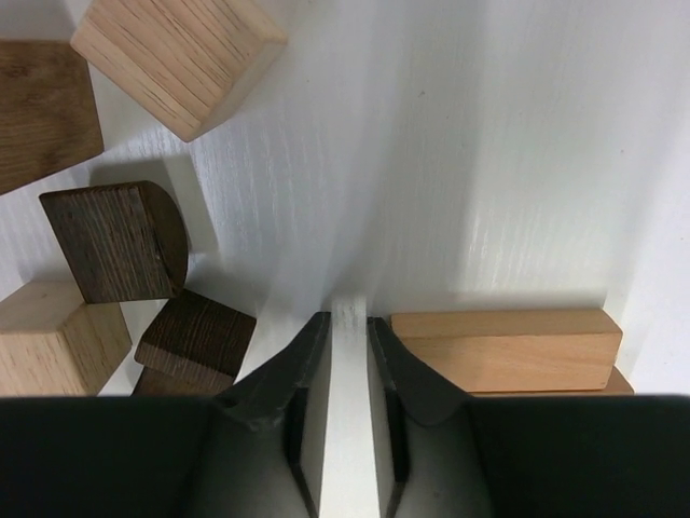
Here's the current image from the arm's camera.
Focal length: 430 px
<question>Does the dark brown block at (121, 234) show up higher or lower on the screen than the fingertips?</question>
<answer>higher</answer>
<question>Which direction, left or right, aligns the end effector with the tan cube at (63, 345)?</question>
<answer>left</answer>
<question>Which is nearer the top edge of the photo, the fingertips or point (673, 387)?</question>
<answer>the fingertips</answer>
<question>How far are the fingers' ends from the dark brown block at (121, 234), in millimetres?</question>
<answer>75 mm</answer>
